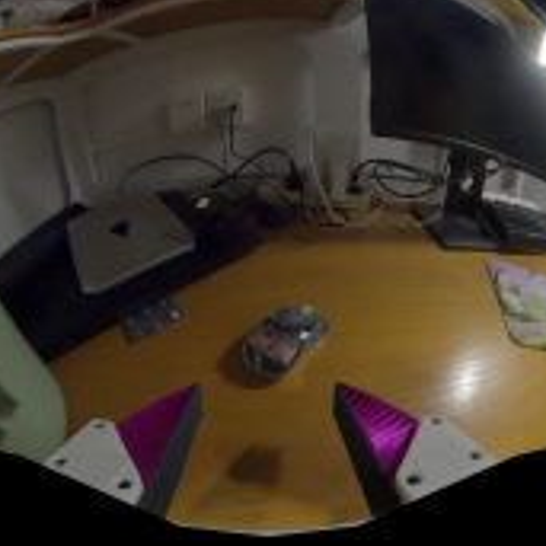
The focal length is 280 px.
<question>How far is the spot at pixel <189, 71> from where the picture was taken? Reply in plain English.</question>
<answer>Relative to the camera, the spot at pixel <189, 71> sits at a depth of 48.8 cm.</answer>
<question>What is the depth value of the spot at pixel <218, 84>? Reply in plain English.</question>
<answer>Seen from the camera, the spot at pixel <218, 84> lies at a depth of 51.3 cm.</answer>
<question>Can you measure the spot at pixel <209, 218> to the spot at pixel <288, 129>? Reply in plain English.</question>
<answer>A string stretched from the spot at pixel <209, 218> to the spot at pixel <288, 129> would measure 34.3 cm.</answer>
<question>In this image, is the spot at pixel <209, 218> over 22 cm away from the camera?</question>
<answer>Yes</answer>
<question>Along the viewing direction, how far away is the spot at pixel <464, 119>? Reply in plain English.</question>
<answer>The z-distance from the camera to the spot at pixel <464, 119> is 31.8 cm.</answer>
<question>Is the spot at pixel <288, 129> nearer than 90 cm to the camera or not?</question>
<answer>Yes</answer>
